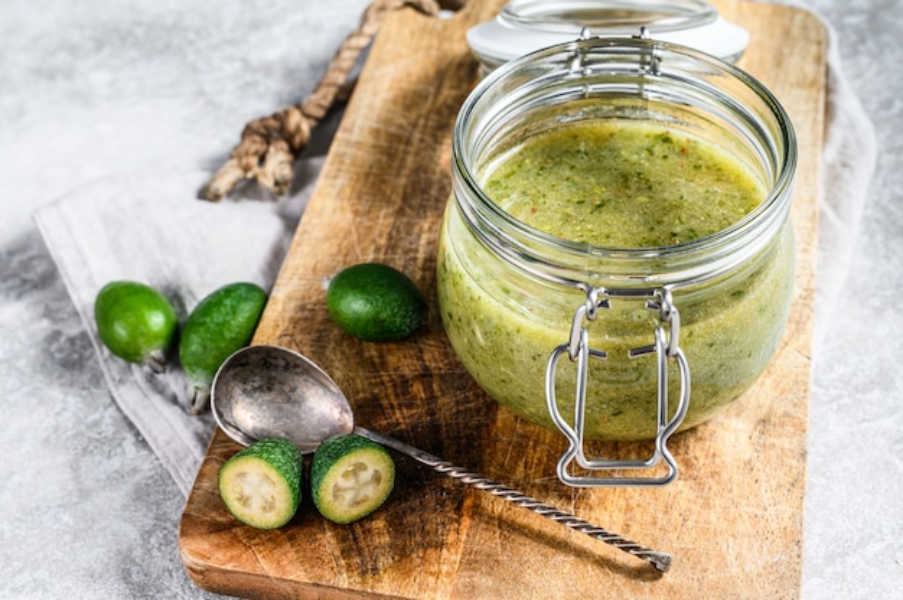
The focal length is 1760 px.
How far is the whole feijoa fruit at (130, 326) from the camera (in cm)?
66.3
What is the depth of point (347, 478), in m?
0.578
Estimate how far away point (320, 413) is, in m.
0.610
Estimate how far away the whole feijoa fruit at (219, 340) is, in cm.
64.7
